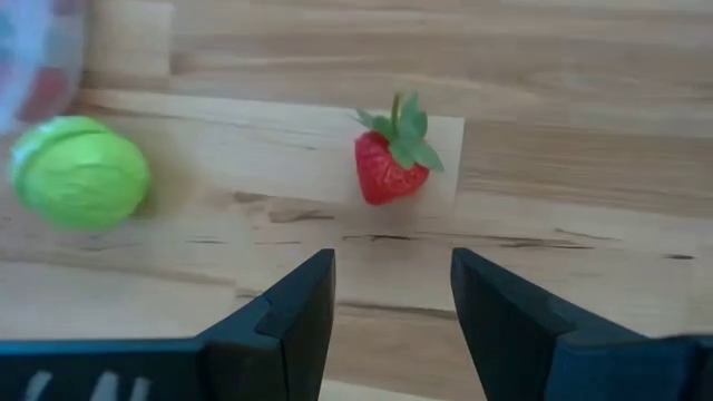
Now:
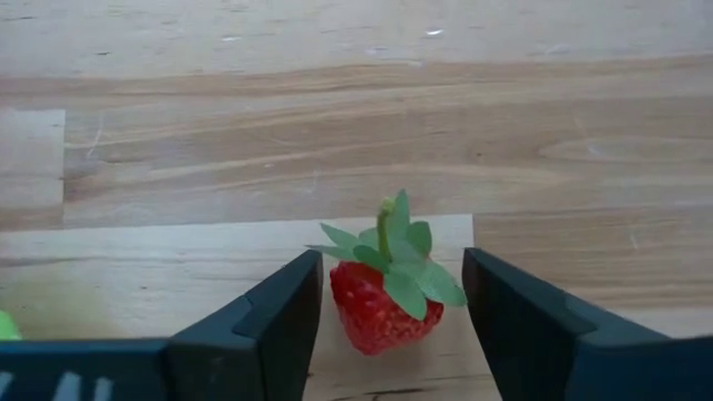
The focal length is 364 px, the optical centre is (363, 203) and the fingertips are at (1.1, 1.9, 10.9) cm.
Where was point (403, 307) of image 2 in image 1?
[400, 164]
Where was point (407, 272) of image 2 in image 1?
[407, 146]
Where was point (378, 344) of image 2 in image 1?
[378, 192]
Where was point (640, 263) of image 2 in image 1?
[586, 171]
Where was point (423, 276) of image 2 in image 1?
[417, 150]
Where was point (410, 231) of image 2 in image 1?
[415, 117]
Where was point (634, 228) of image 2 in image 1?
[587, 145]
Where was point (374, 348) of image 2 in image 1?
[376, 196]
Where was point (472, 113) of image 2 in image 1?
[479, 40]
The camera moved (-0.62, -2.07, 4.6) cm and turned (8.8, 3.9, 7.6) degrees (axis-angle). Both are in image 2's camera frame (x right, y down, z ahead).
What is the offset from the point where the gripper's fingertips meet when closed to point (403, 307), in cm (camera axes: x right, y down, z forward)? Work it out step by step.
In image 1: (400, 164)
Lens distortion: small
With the camera's turn undone = (400, 164) rotated by (-8.8, -3.9, -7.6) degrees = (373, 217)
Parallax in y = 217 - 307 = -90 px
Pixels from centre = 217 - 203 = 14 px
Depth = (focal length * move down - pixels from centre * move ahead) / parallax = (364 * (-2.07) - 14 * 4.6) / (-90) = (-753.48 - 64.4) / (-90) = -817.88 / (-90) = 9.1 cm
Right of the camera = (x - centre x) * depth / focal length = (403 - 363) * 9.1 / 364 = 1.0 cm
Down from the camera = (y - centre y) * depth / focal length = (307 - 203) * 9.1 / 364 = 2.6 cm
Offset = (right, down, depth) - fingertips = (1.0, 2.6, 9.1) - (1.1, 1.9, 10.9) = (-0.1, 0.7, -1.8) cm
If I closed now, would that point be between the fingertips? yes
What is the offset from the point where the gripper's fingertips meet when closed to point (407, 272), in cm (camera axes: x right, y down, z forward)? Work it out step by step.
In image 1: (407, 146)
Lens distortion: small
With the camera's turn undone = (407, 146) rotated by (-8.8, -3.9, -7.6) degrees = (378, 199)
Parallax in y = 199 - 272 = -73 px
Pixels from centre = 199 - 203 = -4 px
Depth = (focal length * move down - pixels from centre * move ahead) / parallax = (364 * (-2.07) - (-4) * 4.6) / (-73) = (-753.48 - (-18.4)) / (-73) = -735.08 / (-73) = 10.1 cm
Right of the camera = (x - centre x) * depth / focal length = (407 - 363) * 10.1 / 364 = 1.2 cm
Down from the camera = (y - centre y) * depth / focal length = (272 - 203) * 10.1 / 364 = 1.9 cm
Offset = (right, down, depth) - fingertips = (1.2, 1.9, 10.1) - (1.1, 1.9, 10.9) = (0.1, 0.0, -0.8) cm
If I closed now, would that point be between the fingertips? yes
